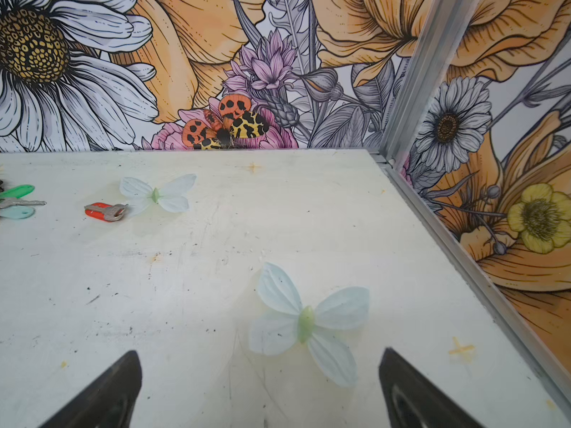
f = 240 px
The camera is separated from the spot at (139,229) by 26 cm.
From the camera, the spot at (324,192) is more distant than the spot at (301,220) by 5 cm.
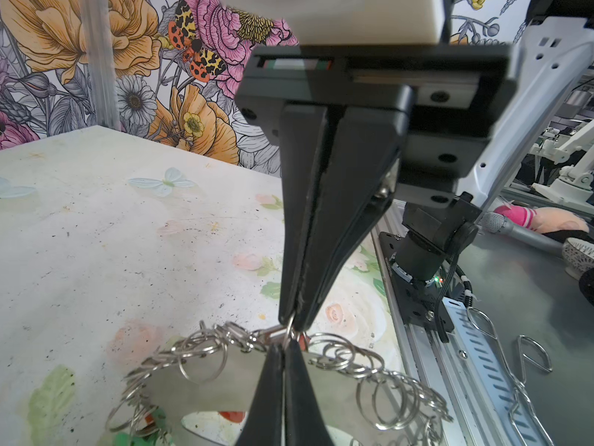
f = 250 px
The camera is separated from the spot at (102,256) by 30 cm.
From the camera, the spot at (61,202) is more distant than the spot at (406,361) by 5 cm.
